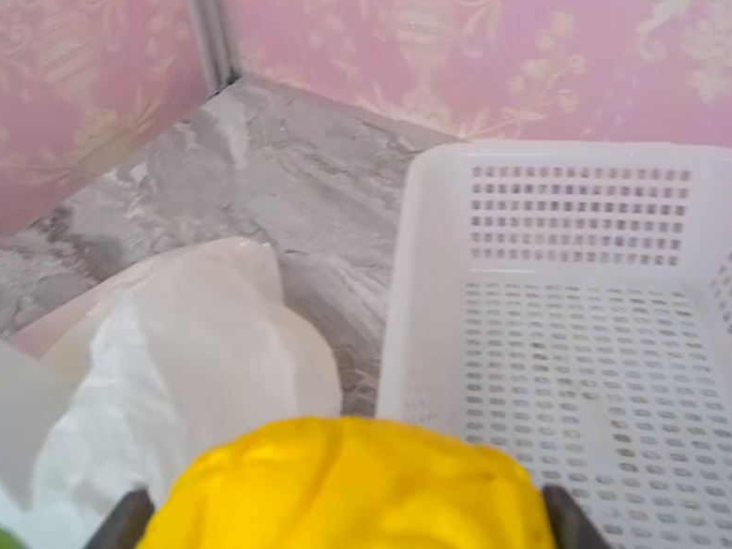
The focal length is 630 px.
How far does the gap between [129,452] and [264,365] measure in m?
0.109

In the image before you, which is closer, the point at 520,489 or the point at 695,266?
the point at 520,489

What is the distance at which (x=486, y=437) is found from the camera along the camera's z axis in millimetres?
453

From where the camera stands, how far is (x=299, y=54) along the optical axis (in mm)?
795

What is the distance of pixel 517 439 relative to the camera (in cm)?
44.9

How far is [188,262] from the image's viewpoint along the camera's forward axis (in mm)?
363

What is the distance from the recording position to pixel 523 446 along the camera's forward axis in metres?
0.446

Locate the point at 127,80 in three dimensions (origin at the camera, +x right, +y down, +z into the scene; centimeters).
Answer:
(-30.4, -23.4, 76.9)

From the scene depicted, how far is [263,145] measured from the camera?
0.724 m

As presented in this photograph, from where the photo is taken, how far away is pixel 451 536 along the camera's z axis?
81mm

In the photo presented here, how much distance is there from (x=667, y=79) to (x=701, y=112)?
0.040m

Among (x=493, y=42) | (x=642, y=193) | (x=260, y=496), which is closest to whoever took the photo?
(x=260, y=496)

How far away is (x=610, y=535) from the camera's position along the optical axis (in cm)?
40.5

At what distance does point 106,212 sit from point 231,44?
32.1cm

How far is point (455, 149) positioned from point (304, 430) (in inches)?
17.28

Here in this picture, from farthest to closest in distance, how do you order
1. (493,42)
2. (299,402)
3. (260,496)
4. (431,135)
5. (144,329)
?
(431,135), (493,42), (299,402), (144,329), (260,496)

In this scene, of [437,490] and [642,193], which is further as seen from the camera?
[642,193]

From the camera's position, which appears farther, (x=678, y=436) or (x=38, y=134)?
(x=38, y=134)

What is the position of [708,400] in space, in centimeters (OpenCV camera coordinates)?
(23.2, 7.6, 45.8)

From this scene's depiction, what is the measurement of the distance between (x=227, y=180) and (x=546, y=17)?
366 mm

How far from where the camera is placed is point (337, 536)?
79mm

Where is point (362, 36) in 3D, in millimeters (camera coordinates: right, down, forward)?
(-4, -267, 717)

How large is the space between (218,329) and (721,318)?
0.372 m
